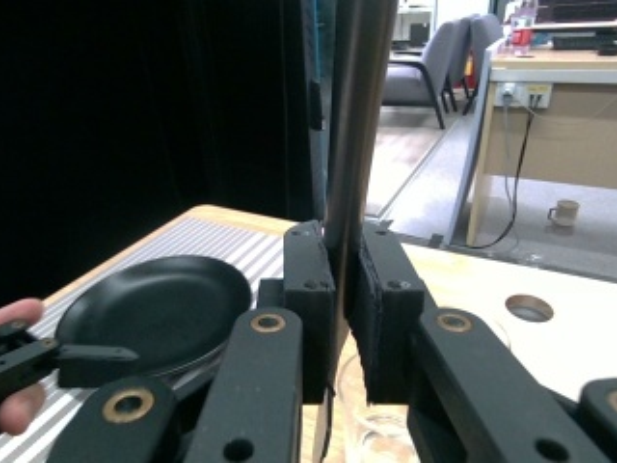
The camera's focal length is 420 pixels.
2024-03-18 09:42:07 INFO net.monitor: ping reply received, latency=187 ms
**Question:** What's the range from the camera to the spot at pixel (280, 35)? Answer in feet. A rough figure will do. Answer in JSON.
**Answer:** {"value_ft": 4}

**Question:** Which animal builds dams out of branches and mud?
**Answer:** The beaver

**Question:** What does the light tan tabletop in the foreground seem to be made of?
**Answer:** It seems to be made of wood.

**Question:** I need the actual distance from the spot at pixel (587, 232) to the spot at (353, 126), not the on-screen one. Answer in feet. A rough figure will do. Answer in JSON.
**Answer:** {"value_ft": 7}

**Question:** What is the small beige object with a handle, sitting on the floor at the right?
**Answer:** A mug

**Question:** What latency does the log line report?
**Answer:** The log line reports a latency of 187 ms.

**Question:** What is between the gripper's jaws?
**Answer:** A shiny, upright metallic rod or handle

